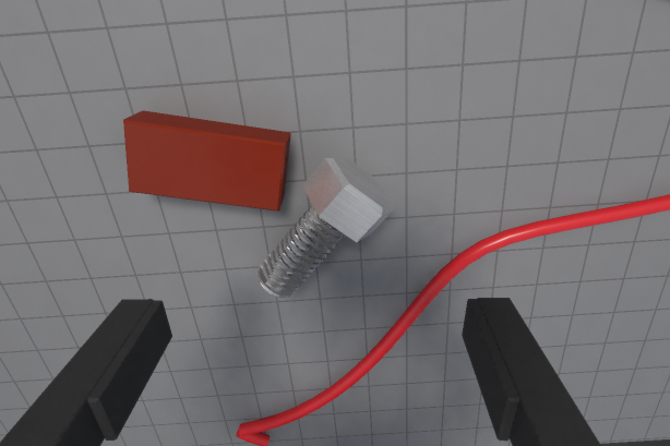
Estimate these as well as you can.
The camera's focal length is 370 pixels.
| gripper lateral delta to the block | left 0.05 m |
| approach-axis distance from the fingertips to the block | 0.06 m |
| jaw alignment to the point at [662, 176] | right 0.15 m, then up 0.01 m |
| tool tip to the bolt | 0.05 m |
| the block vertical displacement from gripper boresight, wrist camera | up 0.02 m |
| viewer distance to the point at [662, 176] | 0.17 m |
